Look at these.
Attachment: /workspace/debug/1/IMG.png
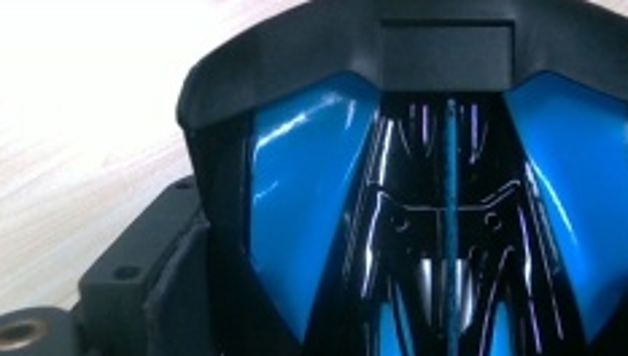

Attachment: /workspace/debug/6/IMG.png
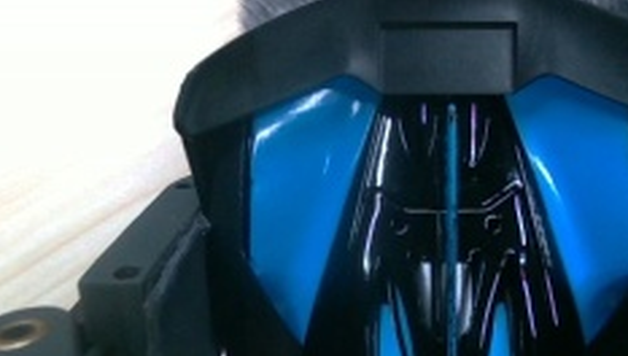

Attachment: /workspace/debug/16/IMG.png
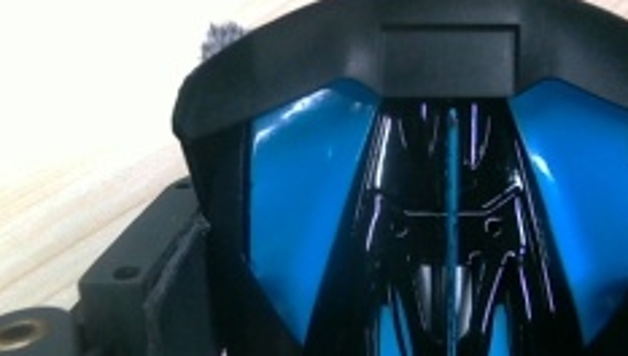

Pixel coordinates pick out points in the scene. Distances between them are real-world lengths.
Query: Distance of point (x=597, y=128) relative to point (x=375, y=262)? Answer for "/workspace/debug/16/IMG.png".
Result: 1.2 inches
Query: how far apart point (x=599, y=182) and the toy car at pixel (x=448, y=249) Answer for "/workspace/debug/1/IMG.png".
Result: 0.8 inches
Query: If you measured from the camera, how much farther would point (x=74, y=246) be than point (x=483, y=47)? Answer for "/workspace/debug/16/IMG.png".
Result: 6.6 inches
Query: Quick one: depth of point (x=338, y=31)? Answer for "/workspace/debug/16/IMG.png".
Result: 2.7 inches
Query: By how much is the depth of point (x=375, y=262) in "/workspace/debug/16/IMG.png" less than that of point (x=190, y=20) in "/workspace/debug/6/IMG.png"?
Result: 9.8 inches
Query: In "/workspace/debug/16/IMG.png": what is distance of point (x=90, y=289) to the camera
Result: 2.6 inches
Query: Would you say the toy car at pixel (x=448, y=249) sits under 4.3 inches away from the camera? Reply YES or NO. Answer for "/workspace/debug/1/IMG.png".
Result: YES
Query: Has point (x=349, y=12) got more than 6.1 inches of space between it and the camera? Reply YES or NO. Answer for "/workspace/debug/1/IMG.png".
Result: NO
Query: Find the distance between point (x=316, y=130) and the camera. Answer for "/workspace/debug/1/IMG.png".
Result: 2.9 inches
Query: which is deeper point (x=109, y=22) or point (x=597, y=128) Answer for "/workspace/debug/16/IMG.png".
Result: Point (x=109, y=22)
